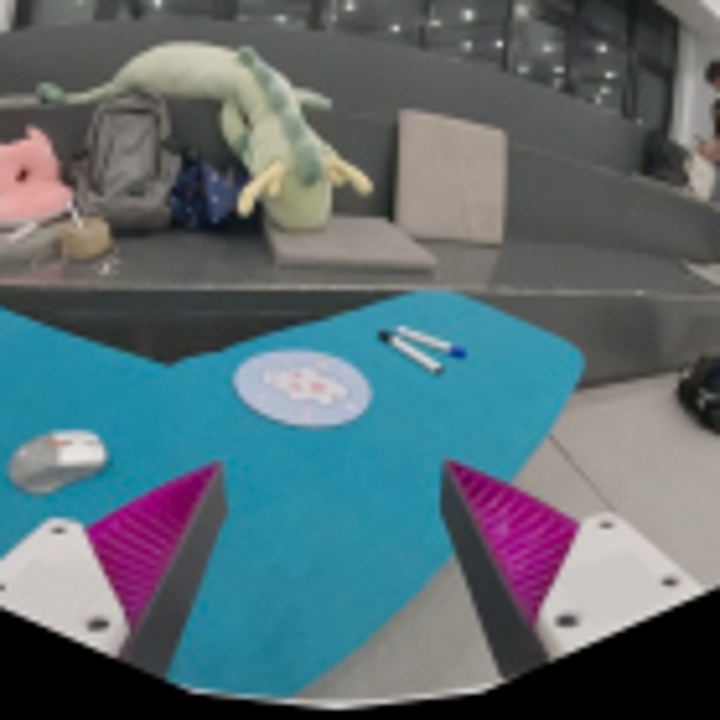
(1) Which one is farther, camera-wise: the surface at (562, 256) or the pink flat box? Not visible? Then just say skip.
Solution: skip
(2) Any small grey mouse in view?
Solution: yes
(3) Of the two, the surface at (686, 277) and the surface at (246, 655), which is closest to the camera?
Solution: surface at (246, 655)
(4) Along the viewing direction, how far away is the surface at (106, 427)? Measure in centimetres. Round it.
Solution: 51
